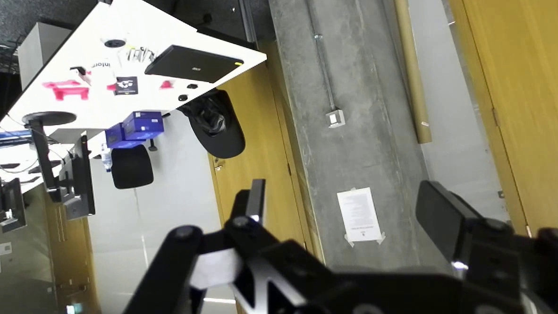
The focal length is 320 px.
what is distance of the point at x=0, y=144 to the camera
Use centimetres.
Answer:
176 cm, roughly.
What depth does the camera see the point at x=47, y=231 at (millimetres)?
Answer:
It's about 6269 mm away.
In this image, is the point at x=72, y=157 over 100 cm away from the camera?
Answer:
Yep
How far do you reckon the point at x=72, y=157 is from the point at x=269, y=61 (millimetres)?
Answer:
My estimate is 1742 mm.
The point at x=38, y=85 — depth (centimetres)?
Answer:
About 132 cm.
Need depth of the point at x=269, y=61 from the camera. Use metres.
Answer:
The depth is 2.80 m.
